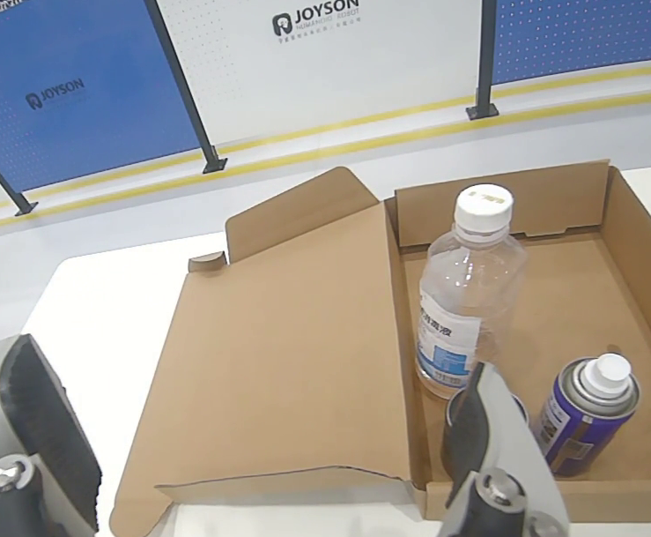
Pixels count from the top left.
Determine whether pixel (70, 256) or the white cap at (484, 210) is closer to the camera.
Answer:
the white cap at (484, 210)
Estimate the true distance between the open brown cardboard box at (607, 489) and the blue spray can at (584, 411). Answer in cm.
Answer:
about 4.8 centimetres
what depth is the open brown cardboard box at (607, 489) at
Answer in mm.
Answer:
about 247 millimetres
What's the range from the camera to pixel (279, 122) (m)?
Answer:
about 2.469 metres
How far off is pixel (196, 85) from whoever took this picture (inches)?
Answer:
about 90.8 inches
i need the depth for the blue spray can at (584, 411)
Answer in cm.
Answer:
about 25.4 centimetres
